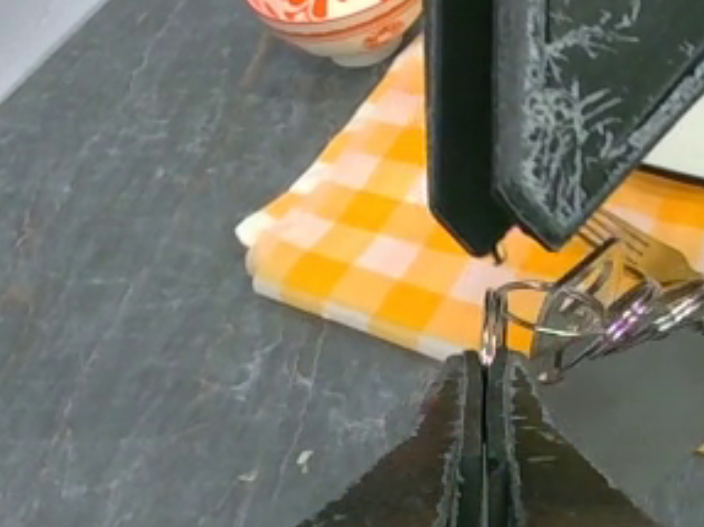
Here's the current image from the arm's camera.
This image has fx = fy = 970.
Taking depth into account, what's the distance between pixel [55, 167] and pixel [121, 457] (millimetres)?
Answer: 225 millimeters
How much distance separates the camera from pixel [435, 261] (millimetres)?
Answer: 468 millimeters
Pixel [307, 148] vs pixel [121, 457]: is the first one farther from the camera?
Answer: yes
